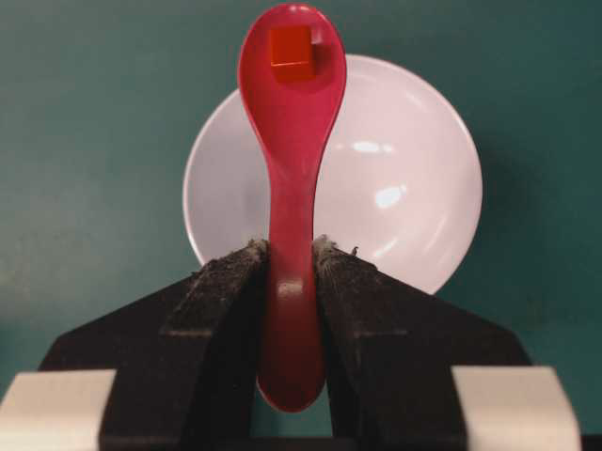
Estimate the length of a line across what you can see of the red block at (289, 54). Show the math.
Actual size ~ 1.2 cm
Edges: (269, 56), (314, 52)
Apparent size = sqrt((314 - 269)**2 + (56 - 52)**2) = 45 px
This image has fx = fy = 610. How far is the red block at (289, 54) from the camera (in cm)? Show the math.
Depth = focal length * actual size / apparent size = 610 * 1.2 / 45 = 16.3 cm
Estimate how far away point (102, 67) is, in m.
0.44
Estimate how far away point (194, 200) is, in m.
0.33
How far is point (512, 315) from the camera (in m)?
0.35
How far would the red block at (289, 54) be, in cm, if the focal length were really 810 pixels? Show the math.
Depth = focal length * actual size / apparent size = 810 * 1.2 / 45 = 21.6 cm
